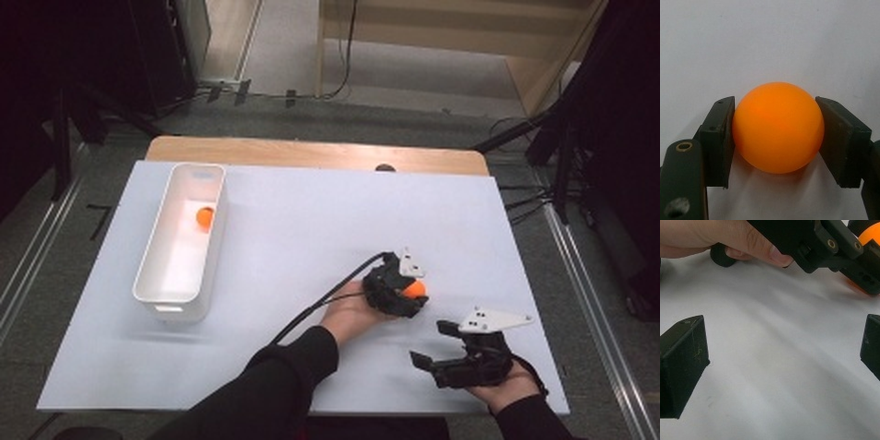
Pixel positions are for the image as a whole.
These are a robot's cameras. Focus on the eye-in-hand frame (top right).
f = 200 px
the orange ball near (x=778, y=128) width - 3.3 cm
